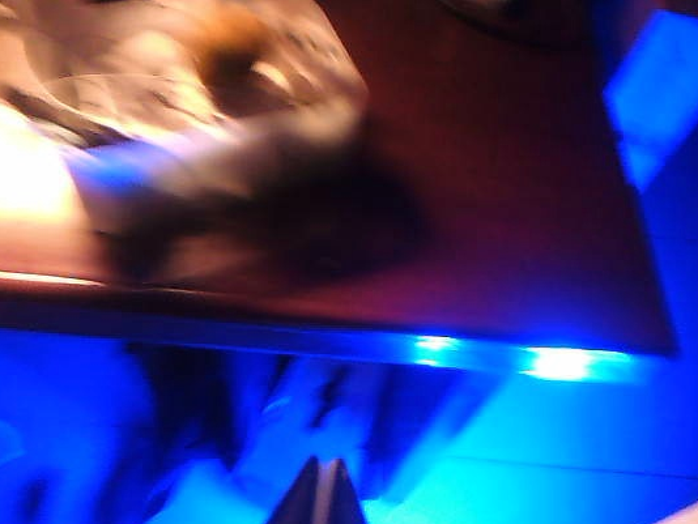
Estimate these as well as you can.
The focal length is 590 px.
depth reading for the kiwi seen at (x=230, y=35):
43.5cm.
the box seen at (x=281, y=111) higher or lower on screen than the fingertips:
Higher.
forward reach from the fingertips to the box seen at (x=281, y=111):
35.6cm.
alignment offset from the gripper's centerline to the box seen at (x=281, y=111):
Left by 6.9cm / down by 5.5cm.
